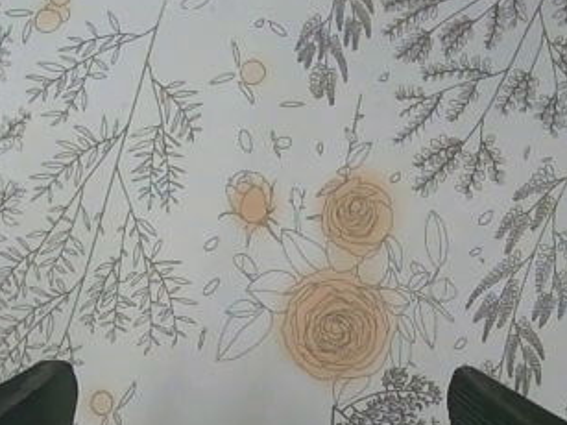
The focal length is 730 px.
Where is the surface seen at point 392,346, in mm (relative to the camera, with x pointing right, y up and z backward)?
(40, -49, -263)

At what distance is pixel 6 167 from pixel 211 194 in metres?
0.074

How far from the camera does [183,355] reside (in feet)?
0.842

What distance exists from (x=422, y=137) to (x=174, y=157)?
0.300ft

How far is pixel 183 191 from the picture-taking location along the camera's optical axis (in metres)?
0.265

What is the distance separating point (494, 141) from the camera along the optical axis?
276 millimetres

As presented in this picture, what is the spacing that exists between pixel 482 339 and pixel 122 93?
0.160 metres

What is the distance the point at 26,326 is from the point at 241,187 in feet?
0.301

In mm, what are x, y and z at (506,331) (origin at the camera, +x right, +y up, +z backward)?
(83, -44, -267)

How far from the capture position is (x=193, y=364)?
0.841ft

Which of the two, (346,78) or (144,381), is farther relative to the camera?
(346,78)

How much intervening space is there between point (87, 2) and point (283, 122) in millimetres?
84

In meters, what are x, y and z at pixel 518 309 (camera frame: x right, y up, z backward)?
(0.087, -0.036, -0.268)

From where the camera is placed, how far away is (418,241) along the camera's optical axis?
0.269 meters

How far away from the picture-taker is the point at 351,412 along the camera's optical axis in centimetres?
25.8

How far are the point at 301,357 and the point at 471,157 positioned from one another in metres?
0.097

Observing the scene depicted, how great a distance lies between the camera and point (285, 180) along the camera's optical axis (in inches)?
10.56

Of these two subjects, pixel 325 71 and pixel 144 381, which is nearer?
pixel 144 381

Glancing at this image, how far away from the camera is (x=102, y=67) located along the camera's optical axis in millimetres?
269

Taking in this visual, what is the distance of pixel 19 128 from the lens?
10.37 inches
